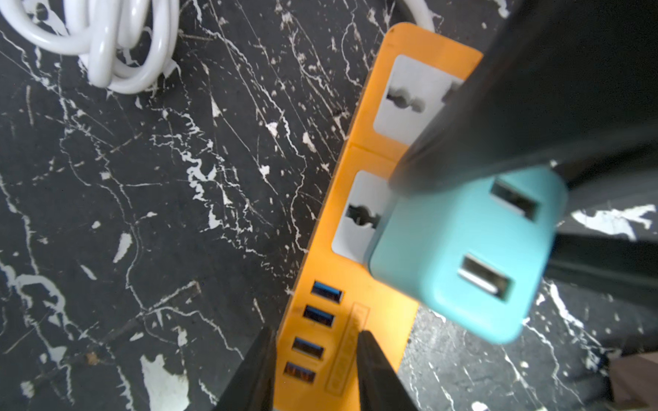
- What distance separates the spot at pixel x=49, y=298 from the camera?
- approximately 11.3 cm
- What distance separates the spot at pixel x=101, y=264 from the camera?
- approximately 11.5 cm
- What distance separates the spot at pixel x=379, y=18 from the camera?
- approximately 13.0 cm
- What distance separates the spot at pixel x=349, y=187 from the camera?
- approximately 9.4 cm
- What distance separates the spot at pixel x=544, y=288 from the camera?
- approximately 13.2 cm
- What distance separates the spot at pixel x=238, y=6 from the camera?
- approximately 12.5 cm
